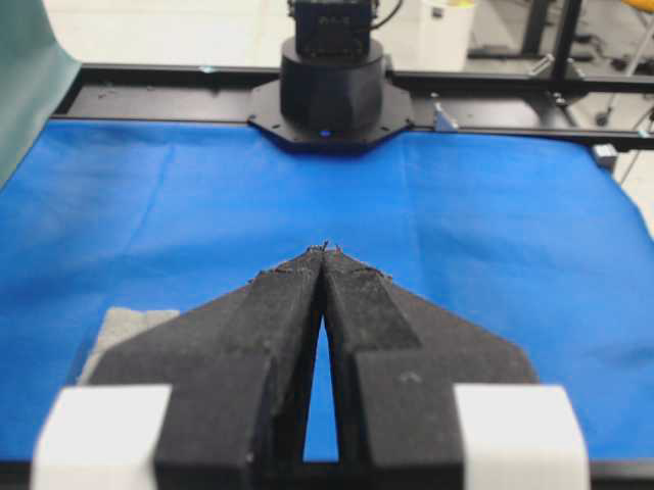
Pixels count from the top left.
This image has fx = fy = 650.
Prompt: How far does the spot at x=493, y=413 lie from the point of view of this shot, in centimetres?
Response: Around 7.7 cm

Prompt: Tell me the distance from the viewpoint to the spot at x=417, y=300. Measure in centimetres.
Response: Around 12.0 cm

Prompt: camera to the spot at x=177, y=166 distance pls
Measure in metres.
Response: Around 0.703 m

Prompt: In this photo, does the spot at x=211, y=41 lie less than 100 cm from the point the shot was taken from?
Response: No

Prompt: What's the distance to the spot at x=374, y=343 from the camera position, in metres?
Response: Around 0.098 m

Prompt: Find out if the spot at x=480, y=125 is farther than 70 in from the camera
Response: No

